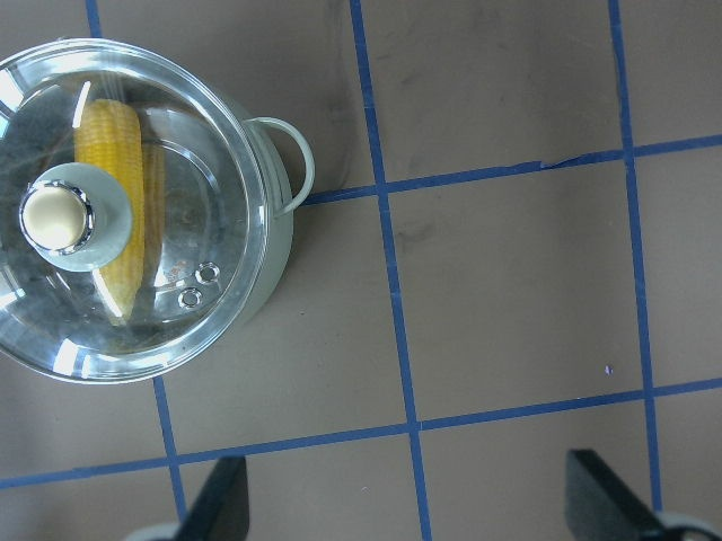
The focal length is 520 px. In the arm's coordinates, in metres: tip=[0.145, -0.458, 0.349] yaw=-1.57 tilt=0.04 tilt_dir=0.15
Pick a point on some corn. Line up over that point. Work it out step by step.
Corn: at (108, 132)
Where the gripper would land: (379, 311)
Error right in the image ≈ -0.206 m
Error up in the image ≈ 0.156 m
Image right, in the arm's axes = (cos(yaw), sin(yaw)) = (cos(-1.57), sin(-1.57)) = (0.001, -1.000)
Image up, in the arm's axes = (-sin(yaw), cos(yaw)) = (1.000, 0.001)
Move = error right × image right + error up × image up = -0.206 × (0.001, -1.000) + 0.156 × (1.000, 0.001) = (0.156, 0.206) m
Target = tip + move = (0.145, -0.458) + (0.156, 0.206) = (0.301, -0.252) m
Length of the move = √(0.156² + 0.206²) = 0.258 m
Already lined up (within 0.02 m)? 0.258 ≥ 0.02, so no
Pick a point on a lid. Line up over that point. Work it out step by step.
Lid: at (98, 213)
Where the gripper would land: (379, 311)
Error right in the image ≈ -0.175 m
Error up in the image ≈ 0.089 m
Image right, in the arm's axes = (cos(yaw), sin(yaw)) = (cos(-1.57), sin(-1.57)) = (0.001, -1.000)
Image up, in the arm's axes = (-sin(yaw), cos(yaw)) = (1.000, 0.001)
Move = error right × image right + error up × image up = -0.175 × (0.001, -1.000) + 0.089 × (1.000, 0.001) = (0.089, 0.175) m
Target = tip + move = (0.145, -0.458) + (0.089, 0.175) = (0.234, -0.283) m
Length of the move = √(0.089² + 0.175²) = 0.196 m
Already lined up (within 0.02 m)? 0.196 ≥ 0.02, so no
